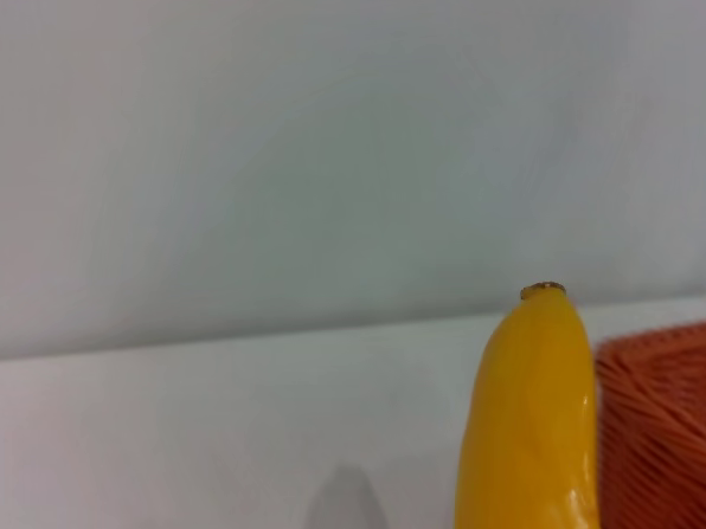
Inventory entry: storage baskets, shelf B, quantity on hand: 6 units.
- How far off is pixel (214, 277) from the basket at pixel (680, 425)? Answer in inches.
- 10.0 inches.
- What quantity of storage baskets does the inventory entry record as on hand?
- The entry records 6 units on hand.
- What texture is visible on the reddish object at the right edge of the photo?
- A woven or ridged texture
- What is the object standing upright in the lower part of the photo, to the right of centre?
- It appears to be a yellow banana.
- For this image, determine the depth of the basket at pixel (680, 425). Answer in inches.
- 10.8 inches.
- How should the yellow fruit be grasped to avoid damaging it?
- Gently, around its middle, without squeezing
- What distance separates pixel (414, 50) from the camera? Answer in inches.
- 15.4 inches.
